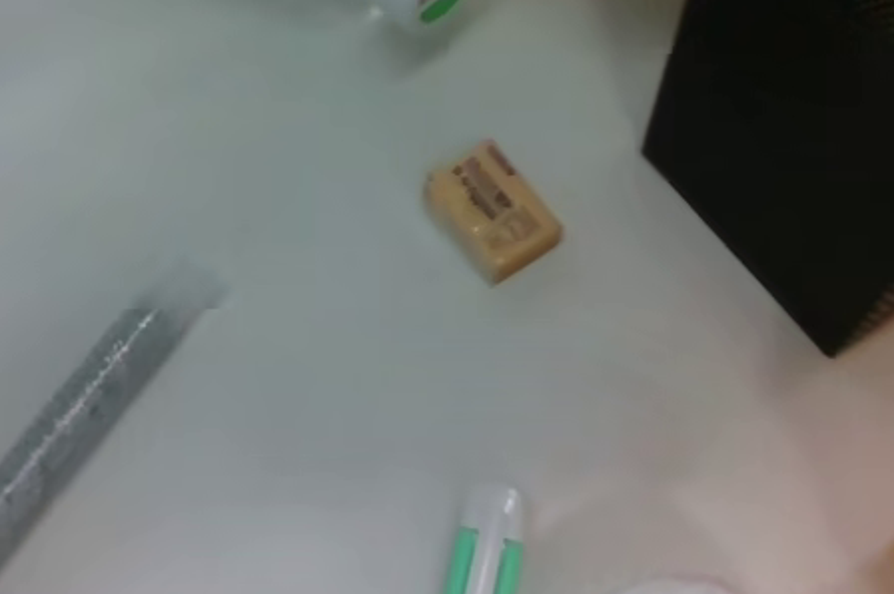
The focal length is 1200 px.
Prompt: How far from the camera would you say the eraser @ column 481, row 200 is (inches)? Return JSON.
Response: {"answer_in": 12.2}

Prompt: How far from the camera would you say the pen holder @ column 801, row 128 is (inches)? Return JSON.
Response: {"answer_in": 10.0}

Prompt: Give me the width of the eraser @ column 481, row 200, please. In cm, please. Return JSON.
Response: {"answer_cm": 2.3}

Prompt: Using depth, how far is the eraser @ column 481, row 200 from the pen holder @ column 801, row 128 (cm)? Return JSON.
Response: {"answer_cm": 8.3}

